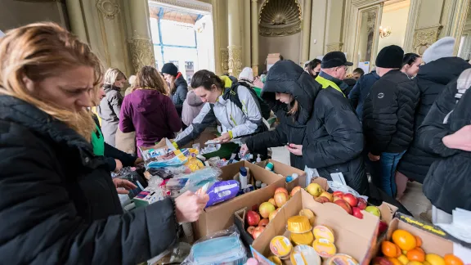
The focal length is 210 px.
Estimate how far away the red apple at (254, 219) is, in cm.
89.6
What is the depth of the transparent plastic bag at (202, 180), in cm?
113.9
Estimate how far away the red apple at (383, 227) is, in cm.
82.5
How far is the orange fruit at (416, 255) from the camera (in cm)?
71.1
